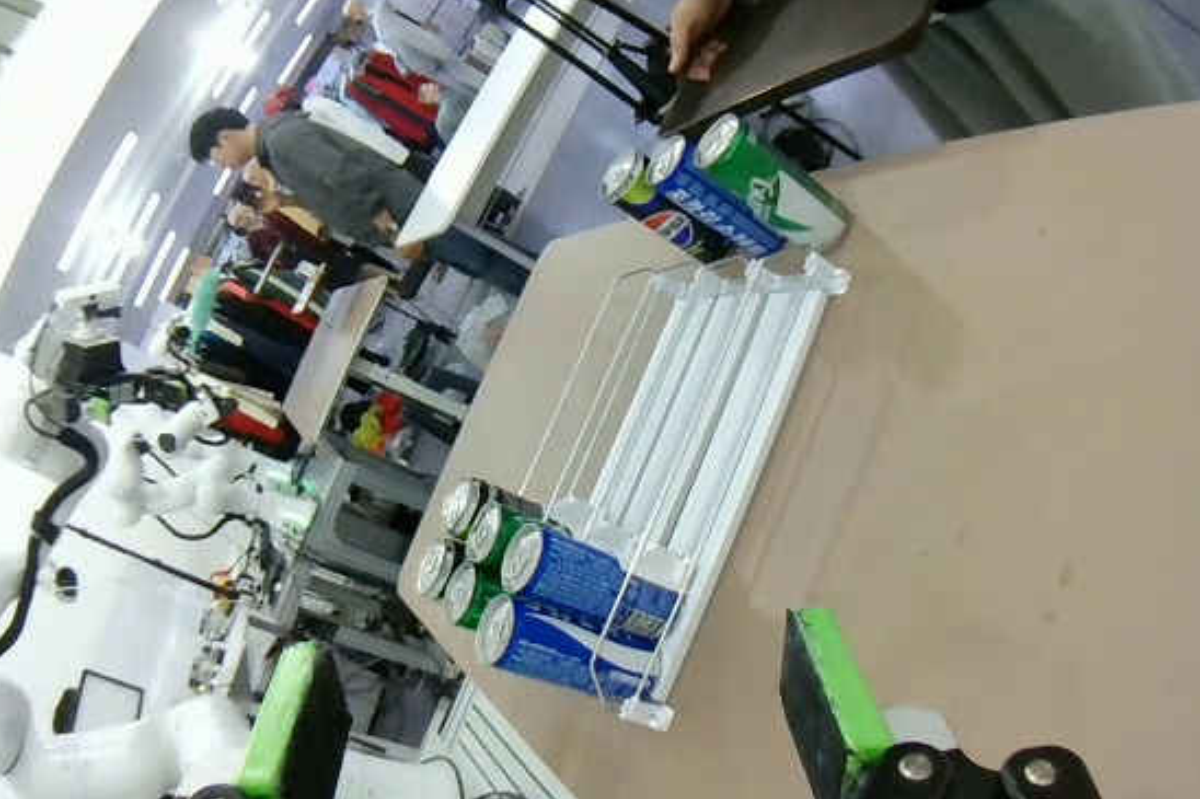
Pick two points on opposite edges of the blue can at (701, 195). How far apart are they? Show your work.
Real span ≈ 13.8 cm
Edge pixels: (654, 148), (763, 257)
Span in the image = sqrt((763 - 654)^2 + (257 - 148)^2) = 154 px
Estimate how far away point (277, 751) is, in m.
0.107
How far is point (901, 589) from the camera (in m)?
0.445
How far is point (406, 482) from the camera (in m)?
2.849
